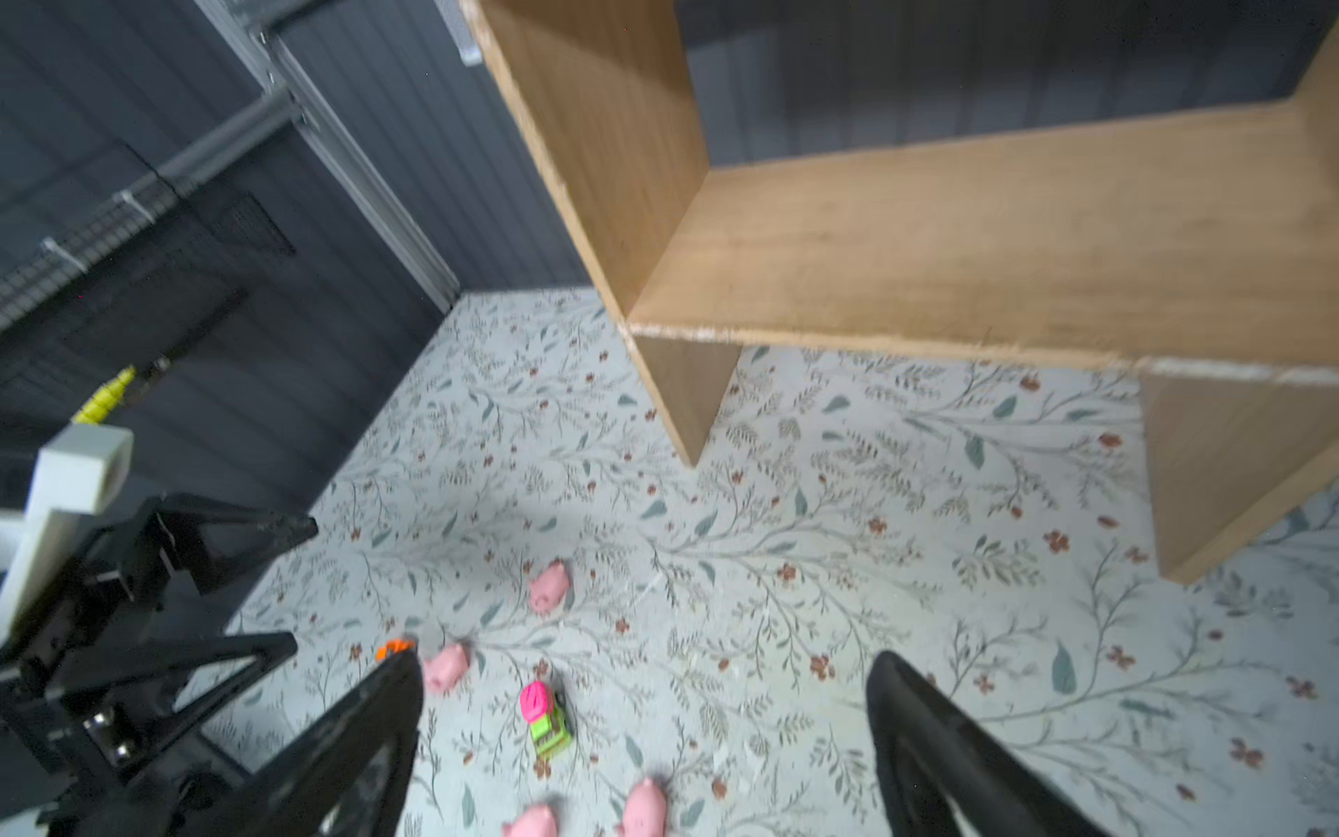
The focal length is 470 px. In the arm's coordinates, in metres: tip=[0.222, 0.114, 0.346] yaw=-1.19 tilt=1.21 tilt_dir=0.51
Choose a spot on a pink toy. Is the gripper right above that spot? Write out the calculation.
Pink toy: pixel (551, 585)
Going straight down, the gripper lands at: (796, 798)
Offset right in the picture ≈ -0.203 m
Offset up in the picture ≈ 0.164 m
Picture right, in the arm's axes = (cos(yaw), sin(yaw)) = (cos(-1.19), sin(-1.19)) = (0.372, -0.928)
Picture up, in the arm's axes = (-sin(yaw), cos(yaw)) = (0.928, 0.372)
Move = offset right × picture right + offset up × picture up = -0.203 × (0.372, -0.928) + 0.164 × (0.928, 0.372) = (0.077, 0.249) m
Target = tip + move = (0.222, 0.114) + (0.077, 0.249) = (0.299, 0.363) m
Length of the move = √(0.077² + 0.249²) = 0.261 m
Lined up (within 0.02 m)? 0.261 ≥ 0.02, so no
